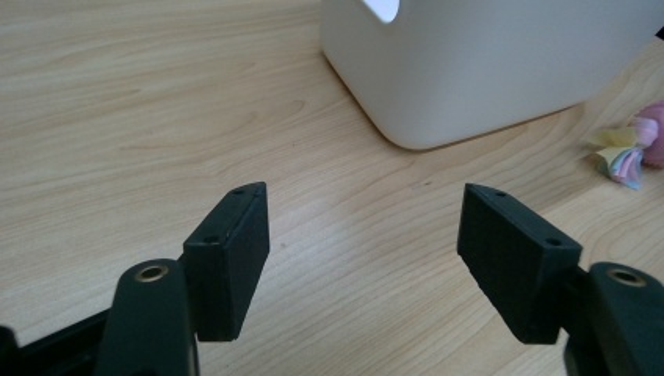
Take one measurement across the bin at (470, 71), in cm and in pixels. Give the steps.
Real size ≈ 24.0 cm
Edges: (339, 75), (614, 75)
Size in the image = 614 - 339 = 275 px
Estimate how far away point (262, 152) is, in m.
0.248
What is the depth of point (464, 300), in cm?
20.6
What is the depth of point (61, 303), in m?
0.176
